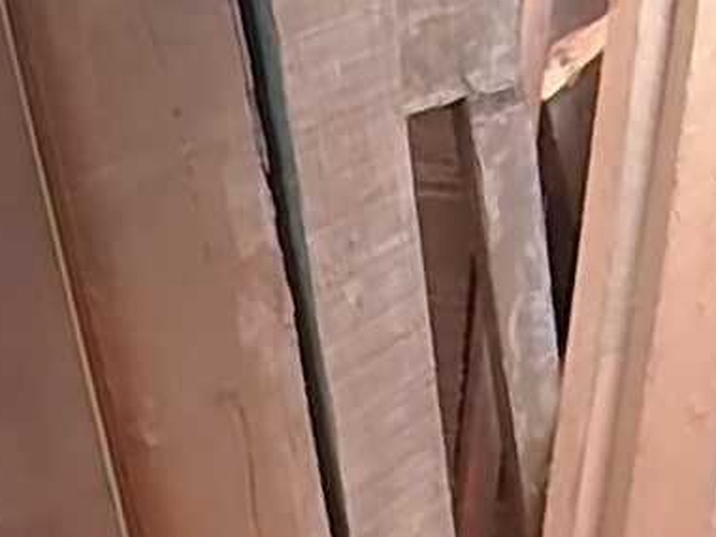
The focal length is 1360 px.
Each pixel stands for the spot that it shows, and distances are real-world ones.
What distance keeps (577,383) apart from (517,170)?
214 millimetres

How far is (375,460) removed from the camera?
94.5 cm

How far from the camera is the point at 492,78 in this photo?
3.273ft

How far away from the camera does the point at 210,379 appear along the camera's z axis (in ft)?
2.776

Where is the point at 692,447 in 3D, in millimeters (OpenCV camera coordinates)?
(285, 152, 1156)

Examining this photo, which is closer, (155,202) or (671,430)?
(155,202)

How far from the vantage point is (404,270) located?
3.072ft

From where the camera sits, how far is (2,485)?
0.802 meters

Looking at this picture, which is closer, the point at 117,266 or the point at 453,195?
the point at 117,266

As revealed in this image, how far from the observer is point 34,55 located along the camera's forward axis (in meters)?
0.759

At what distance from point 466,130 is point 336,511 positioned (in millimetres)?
299

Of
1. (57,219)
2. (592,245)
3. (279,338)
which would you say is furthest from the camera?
(592,245)

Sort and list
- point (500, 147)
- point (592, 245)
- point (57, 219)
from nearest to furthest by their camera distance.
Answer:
point (57, 219) → point (500, 147) → point (592, 245)

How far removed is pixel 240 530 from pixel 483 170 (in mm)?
334

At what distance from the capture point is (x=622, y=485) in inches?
45.42

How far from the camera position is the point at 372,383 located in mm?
931

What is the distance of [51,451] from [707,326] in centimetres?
59.3

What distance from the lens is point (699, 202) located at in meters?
1.139

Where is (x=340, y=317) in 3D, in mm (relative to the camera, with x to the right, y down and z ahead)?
(-12, 32, 893)

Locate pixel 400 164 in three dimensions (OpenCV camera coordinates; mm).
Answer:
(29, -70, 917)

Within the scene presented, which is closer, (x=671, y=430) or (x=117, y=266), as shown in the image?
(x=117, y=266)

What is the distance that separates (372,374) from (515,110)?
23.6cm

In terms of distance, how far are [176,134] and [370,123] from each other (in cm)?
14.7
